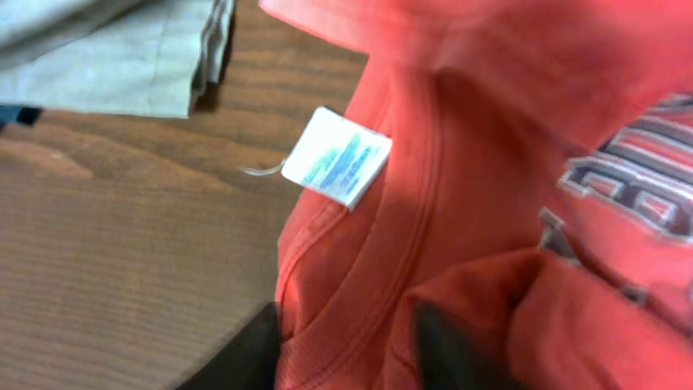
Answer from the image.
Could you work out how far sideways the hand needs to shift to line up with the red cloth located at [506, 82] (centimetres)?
6.1 centimetres to the right.
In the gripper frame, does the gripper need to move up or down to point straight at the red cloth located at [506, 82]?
Up.
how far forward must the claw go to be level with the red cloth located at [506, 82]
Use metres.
0.068 metres.
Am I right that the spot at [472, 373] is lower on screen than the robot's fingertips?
Yes.
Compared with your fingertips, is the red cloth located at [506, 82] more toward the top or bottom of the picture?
Top.
